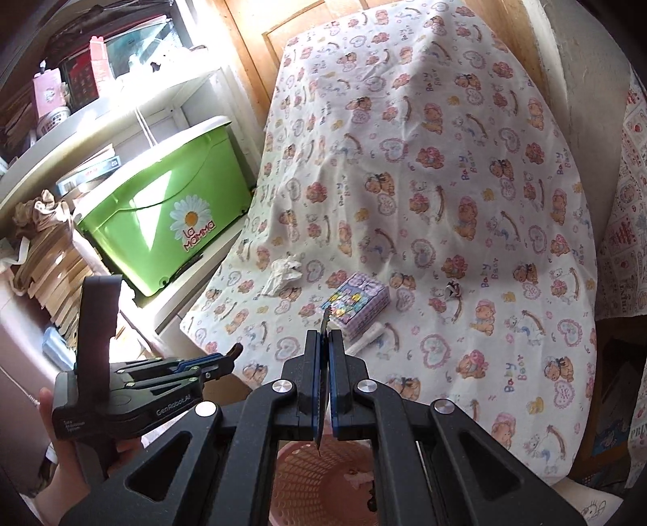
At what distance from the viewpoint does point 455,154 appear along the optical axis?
236mm

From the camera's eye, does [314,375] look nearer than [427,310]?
Yes

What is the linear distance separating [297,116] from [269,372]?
411 millimetres

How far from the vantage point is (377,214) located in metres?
0.30

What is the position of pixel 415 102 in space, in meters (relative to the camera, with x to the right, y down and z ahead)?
(0.115, -0.213, 0.243)

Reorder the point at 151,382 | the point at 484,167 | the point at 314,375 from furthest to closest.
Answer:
the point at 484,167 > the point at 151,382 > the point at 314,375

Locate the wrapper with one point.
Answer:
(322,388)

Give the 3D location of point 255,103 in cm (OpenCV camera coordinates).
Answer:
(-18.5, -46.6, 55.1)

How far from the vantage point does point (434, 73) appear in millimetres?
227

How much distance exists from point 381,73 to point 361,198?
0.21 m

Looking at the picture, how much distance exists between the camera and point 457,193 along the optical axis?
0.778ft

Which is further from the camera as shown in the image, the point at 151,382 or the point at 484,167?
the point at 484,167

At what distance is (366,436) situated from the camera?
2.38 inches

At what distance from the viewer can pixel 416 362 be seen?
21.9cm

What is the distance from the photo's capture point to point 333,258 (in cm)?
36.0

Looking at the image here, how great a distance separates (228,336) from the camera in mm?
335

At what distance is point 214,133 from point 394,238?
0.50 m

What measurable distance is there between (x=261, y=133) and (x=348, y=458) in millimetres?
831
